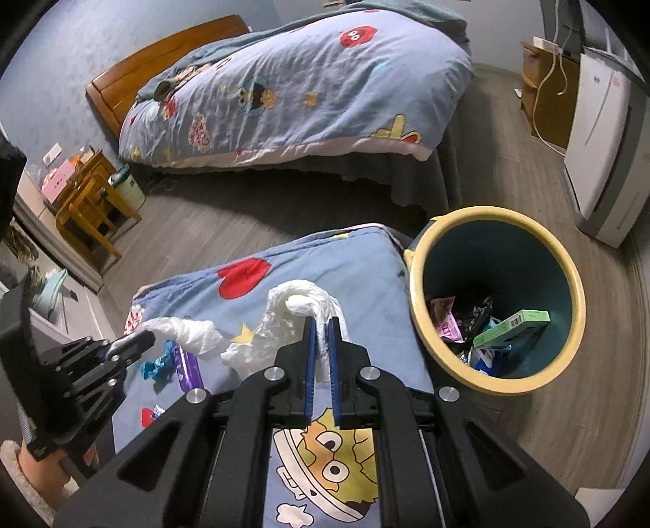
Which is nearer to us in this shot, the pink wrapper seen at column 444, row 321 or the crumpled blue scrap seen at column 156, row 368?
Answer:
the crumpled blue scrap
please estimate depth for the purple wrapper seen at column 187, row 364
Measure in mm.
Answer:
around 293 millimeters
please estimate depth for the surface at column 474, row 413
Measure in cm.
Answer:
around 5.5 centimeters
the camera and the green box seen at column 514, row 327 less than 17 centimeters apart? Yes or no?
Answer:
no
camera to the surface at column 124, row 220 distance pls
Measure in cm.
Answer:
around 126.3 centimeters
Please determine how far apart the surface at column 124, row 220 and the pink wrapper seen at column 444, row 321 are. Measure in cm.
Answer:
around 180.2 centimeters
